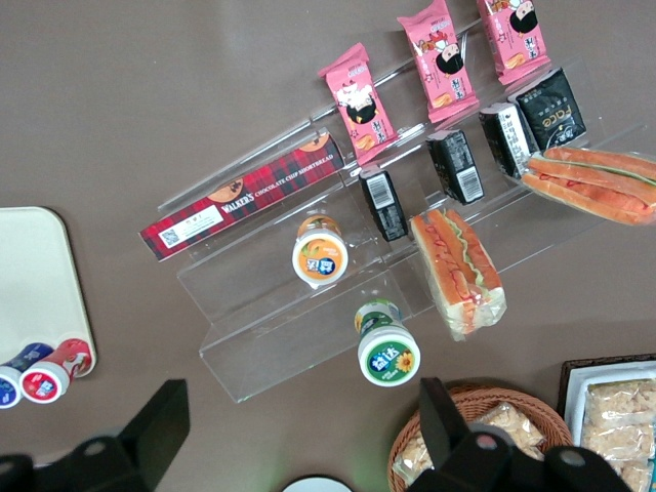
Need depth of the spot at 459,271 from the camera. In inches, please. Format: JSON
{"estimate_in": 13.2}

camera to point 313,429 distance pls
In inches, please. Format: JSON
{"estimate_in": 25.9}

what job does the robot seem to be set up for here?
arranging items on a clear display rack

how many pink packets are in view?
three

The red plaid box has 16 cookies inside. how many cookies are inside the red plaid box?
There are 16 cookies inside the red plaid box.

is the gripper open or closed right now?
The gripper is open.

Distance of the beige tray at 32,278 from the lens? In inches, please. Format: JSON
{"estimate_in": 22.3}

